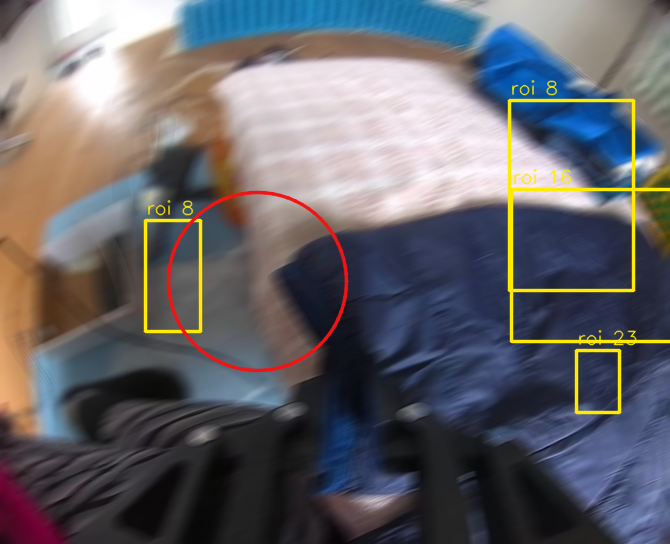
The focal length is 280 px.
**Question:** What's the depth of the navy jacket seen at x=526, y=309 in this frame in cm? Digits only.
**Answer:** 13.4

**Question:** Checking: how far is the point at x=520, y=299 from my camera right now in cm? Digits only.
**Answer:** 13.7

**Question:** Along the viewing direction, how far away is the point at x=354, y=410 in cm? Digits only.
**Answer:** 9.1

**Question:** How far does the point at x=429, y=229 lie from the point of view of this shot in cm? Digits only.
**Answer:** 15.0

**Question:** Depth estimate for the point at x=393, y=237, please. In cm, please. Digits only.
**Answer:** 14.3

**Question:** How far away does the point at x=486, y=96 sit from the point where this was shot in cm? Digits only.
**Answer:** 31.5

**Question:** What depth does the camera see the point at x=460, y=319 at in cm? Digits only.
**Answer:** 12.4

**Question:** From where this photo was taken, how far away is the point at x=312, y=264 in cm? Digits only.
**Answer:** 12.7

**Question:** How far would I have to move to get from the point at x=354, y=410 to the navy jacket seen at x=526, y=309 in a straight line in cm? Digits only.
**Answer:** 11.5

